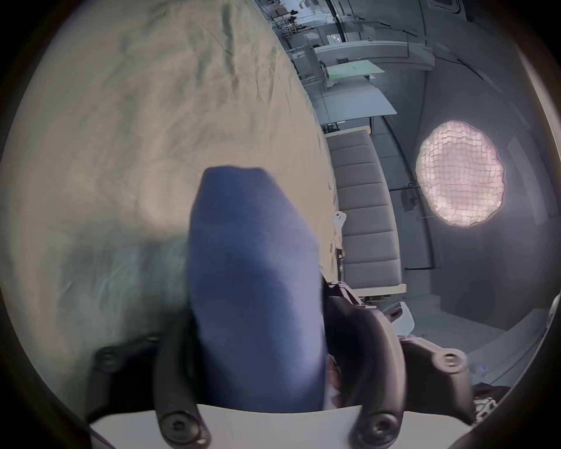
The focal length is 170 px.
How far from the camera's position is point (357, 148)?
1040 millimetres

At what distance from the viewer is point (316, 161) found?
46.3 centimetres

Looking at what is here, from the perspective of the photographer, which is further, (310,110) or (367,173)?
(367,173)

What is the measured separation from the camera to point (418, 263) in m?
4.220

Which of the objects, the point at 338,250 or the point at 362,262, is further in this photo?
the point at 362,262

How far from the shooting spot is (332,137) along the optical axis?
3.782 feet

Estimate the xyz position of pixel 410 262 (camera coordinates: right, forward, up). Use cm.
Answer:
(430.6, 436.3, -122.1)

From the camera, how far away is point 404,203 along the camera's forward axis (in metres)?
4.881

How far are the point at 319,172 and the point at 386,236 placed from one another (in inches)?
25.51

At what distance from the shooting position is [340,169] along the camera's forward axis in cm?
106.0

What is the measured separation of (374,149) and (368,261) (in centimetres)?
78.7

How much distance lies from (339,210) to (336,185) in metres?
0.172

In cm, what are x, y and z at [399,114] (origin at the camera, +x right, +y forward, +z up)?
(547.6, 524.7, 509.6)

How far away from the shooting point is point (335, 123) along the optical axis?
2394 mm

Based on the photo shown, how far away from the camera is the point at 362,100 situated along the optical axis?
231.0cm

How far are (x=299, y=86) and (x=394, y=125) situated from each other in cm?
860.3

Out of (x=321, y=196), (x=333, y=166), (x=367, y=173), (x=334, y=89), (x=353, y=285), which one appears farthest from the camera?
(x=334, y=89)

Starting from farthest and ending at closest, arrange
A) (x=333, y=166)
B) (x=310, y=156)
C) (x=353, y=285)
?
(x=333, y=166), (x=353, y=285), (x=310, y=156)

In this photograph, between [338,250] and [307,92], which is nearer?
[338,250]

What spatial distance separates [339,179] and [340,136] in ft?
1.297

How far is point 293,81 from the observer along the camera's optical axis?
1.312 feet

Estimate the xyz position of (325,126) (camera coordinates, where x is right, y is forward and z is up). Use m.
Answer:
(0.771, 2.511, 1.715)

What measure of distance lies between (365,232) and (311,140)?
666 mm
